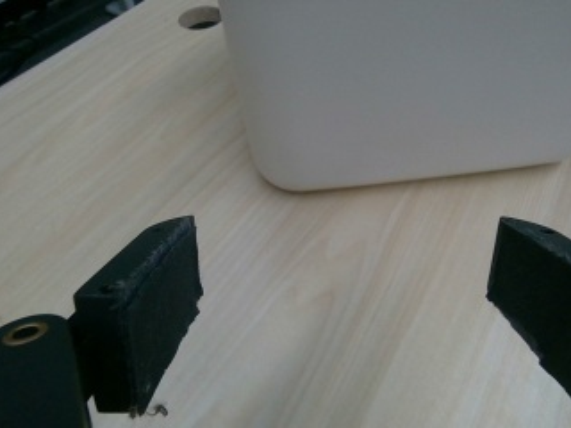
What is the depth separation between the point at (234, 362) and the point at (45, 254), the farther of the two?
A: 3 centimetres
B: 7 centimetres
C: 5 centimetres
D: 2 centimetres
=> C
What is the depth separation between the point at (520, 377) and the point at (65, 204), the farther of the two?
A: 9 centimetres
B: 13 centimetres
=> A
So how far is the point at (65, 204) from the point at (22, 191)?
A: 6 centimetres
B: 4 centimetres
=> B
